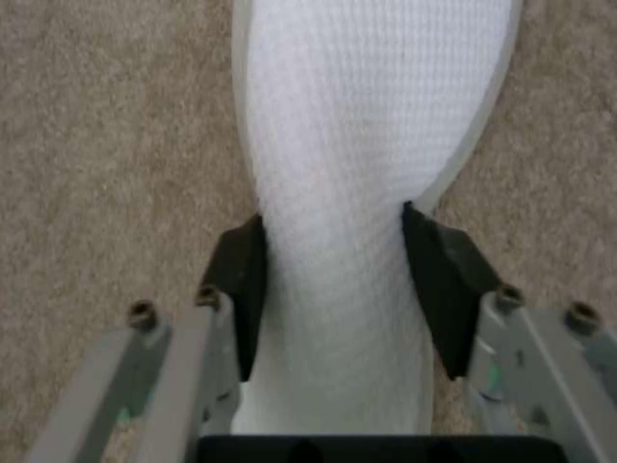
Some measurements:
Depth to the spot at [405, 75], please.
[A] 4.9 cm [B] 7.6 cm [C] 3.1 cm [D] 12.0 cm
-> D
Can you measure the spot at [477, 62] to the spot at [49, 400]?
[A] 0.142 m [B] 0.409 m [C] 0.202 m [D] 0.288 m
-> C
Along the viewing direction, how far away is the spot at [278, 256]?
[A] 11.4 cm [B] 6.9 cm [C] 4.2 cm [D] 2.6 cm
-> A
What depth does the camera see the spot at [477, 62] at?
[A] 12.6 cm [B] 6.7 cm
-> A
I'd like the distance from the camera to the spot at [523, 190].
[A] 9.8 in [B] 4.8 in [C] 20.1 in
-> B
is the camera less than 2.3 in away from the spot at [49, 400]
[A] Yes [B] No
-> B
